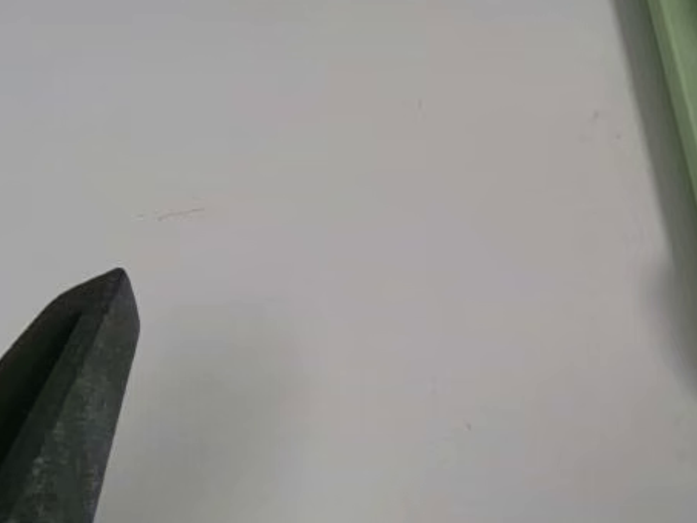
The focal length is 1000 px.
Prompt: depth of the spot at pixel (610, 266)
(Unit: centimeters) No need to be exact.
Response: 29 cm.

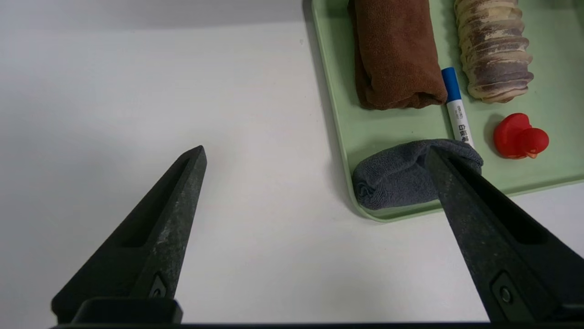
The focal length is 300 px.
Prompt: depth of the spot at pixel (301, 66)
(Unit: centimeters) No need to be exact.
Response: 31 cm.

